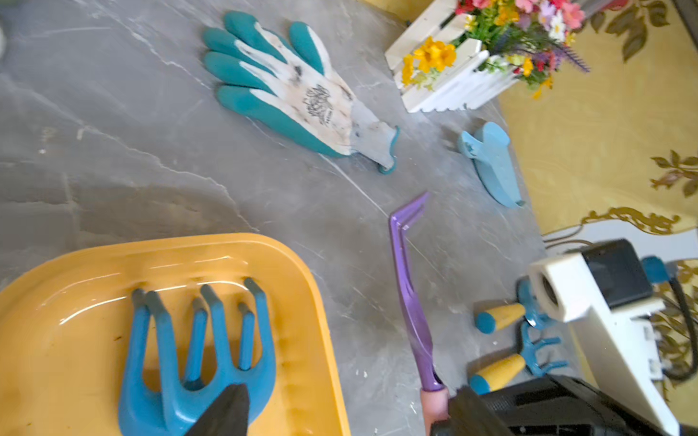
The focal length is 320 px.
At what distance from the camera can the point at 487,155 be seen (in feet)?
1.676

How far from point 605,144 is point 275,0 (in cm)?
59.7

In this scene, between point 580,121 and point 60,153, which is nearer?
point 60,153

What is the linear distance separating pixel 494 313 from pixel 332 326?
0.750 ft

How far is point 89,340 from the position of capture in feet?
0.612

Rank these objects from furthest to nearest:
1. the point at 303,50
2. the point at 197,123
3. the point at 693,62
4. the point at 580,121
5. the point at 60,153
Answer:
the point at 580,121 > the point at 693,62 > the point at 303,50 > the point at 197,123 > the point at 60,153

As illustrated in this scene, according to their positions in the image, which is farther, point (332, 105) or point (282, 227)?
point (332, 105)

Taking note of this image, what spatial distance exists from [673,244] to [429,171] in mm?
420

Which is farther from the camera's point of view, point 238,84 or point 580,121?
point 580,121

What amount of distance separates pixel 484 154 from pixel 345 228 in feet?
0.963

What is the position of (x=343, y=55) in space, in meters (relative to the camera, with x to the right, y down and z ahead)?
(-0.008, -0.195, 0.413)

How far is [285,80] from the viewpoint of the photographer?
0.316 meters

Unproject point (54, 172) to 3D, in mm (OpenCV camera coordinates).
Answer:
(-188, -27, 201)

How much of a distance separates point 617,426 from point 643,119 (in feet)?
1.966

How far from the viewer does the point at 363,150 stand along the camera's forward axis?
0.358m

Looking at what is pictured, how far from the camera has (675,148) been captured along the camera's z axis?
1.703 ft

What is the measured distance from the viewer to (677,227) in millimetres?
516

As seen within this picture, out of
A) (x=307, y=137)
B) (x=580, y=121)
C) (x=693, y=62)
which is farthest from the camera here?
(x=580, y=121)

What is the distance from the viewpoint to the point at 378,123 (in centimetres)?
39.3

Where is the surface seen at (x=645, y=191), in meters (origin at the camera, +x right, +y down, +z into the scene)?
(0.494, -0.040, 0.545)

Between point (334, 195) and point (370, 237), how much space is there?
2.27 inches

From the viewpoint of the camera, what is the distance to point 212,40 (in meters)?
0.284

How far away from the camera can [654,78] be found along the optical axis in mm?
539
